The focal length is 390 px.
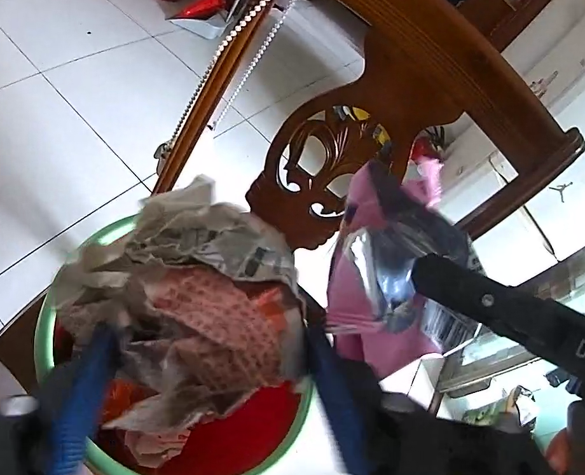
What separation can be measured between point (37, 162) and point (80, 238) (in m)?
0.283

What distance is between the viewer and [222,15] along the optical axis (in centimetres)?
174.7

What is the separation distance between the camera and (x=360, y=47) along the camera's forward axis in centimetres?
274.0

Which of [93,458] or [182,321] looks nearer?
[182,321]

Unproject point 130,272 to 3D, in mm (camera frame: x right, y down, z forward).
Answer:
(-53, 12, 121)

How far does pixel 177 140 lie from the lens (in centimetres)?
49.2

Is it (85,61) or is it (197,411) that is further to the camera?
(85,61)

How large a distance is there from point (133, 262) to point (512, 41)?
1.868 m

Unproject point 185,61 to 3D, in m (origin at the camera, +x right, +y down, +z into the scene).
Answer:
(-0.442, -0.773, 1.541)

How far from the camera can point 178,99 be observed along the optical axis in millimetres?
1400

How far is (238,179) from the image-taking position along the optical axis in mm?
1376

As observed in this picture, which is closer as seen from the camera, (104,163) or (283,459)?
(283,459)

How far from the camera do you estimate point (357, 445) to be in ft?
0.251

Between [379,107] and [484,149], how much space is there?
104.9cm

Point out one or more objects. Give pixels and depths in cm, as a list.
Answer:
- pink wrapper (393, 312): 16.7 cm
- crumpled newspaper wad (188, 288): 11.9 cm

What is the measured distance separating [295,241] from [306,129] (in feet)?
0.550

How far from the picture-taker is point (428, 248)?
0.561 feet

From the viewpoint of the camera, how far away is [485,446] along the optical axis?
0.240 ft
